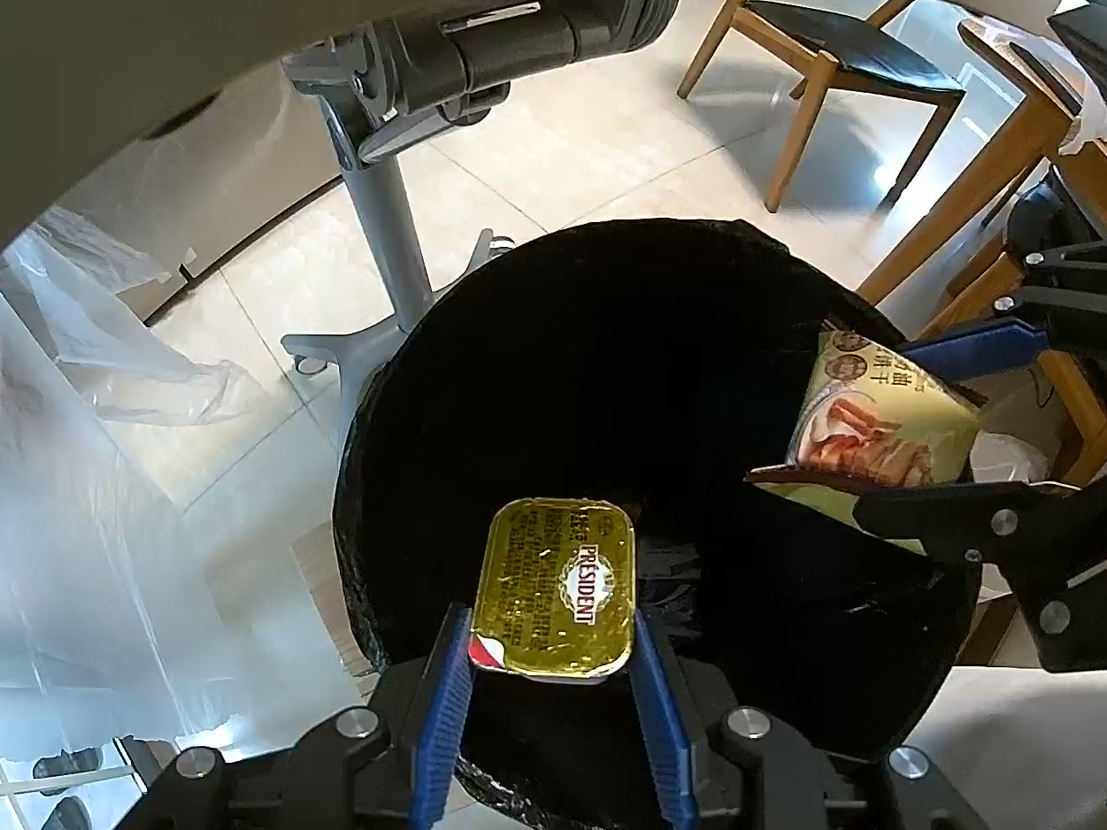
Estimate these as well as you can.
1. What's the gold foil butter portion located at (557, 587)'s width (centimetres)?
3.5 centimetres
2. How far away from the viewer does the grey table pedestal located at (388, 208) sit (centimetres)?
48.8 centimetres
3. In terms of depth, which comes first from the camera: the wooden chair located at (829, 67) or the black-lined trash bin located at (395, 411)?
the black-lined trash bin
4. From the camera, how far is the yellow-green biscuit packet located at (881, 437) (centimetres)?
11.8 centimetres
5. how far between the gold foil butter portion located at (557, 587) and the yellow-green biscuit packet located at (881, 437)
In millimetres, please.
89 millimetres
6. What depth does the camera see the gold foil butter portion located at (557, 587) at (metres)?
0.120 metres
